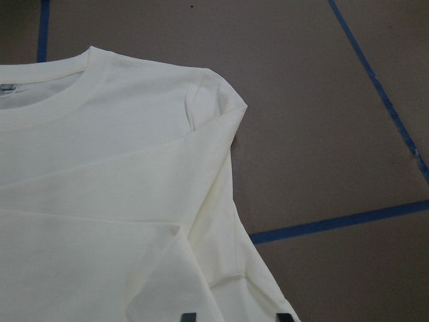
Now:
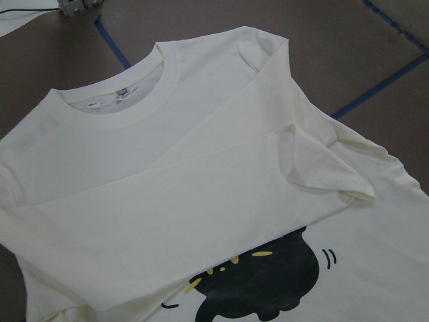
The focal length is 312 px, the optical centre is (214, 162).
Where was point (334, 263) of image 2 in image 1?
out of view
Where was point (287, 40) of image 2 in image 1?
[245, 106]
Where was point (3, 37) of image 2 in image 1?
out of view
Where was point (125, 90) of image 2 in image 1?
[12, 86]
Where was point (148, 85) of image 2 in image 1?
[43, 92]
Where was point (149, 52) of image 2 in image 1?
[77, 54]
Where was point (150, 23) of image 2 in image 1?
[103, 23]
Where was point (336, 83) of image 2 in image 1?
[288, 190]
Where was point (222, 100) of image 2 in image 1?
[121, 148]
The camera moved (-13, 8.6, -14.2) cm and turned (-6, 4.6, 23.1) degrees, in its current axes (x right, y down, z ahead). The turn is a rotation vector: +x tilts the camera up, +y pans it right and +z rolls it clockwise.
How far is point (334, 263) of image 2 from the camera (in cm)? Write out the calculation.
Same point in image 1: out of view, so can't triangulate
Depth ≈ 34.8 cm
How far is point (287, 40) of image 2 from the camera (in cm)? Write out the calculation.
Same point in image 1: (245, 106)
Lens distortion: small
Without the rotation = (245, 106) rotated by (6, -4.6, -23.1) degrees = (189, 70)
Shift in x = 189 - 287 = -98 px
Pixels from centre = 189 - 214 = -25 px
Depth = (focal length · move right - pixels from centre · move ahead) / shift = (312 · (-13) - (-25) · (-14.2)) / (-98) = (-4056 - 355) / (-98) = -4411 / (-98) = 45.0 cm
